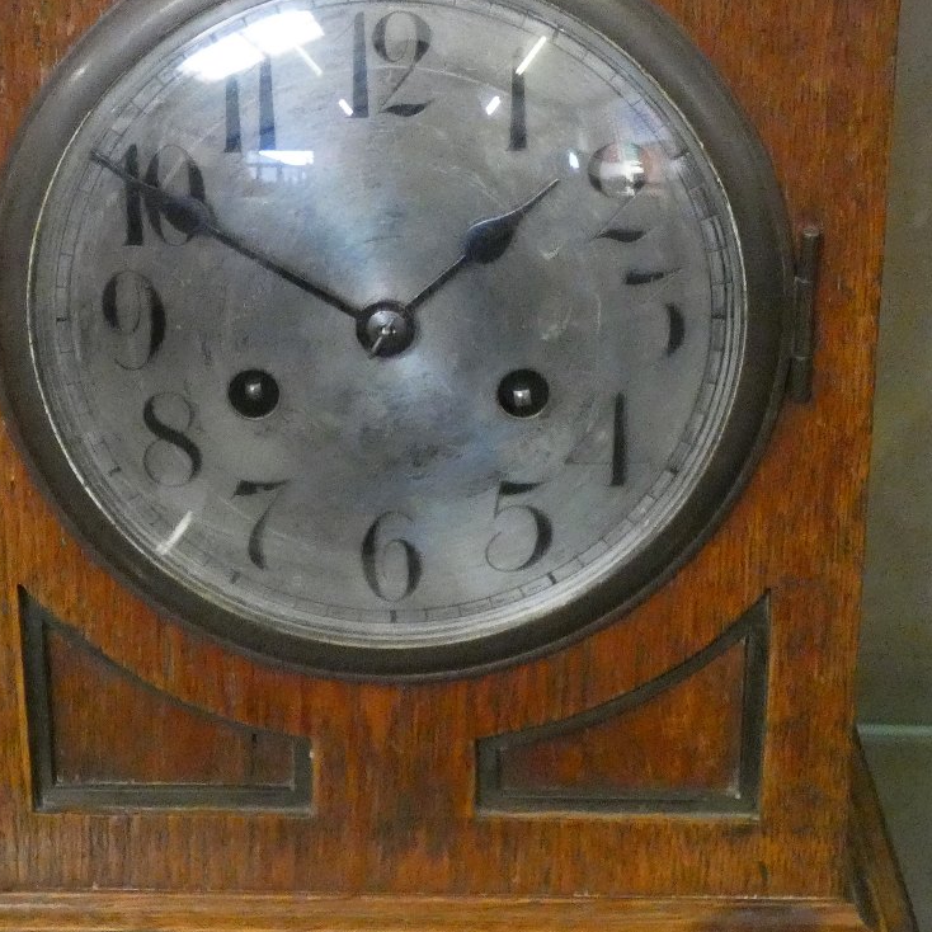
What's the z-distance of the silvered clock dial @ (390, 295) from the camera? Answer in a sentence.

Along the camera's viewing axis, the silvered clock dial @ (390, 295) is 59.1 cm out.

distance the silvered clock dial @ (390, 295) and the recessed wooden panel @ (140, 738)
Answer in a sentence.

Going straight from the silvered clock dial @ (390, 295) to the recessed wooden panel @ (140, 738) covers 12.5 cm.

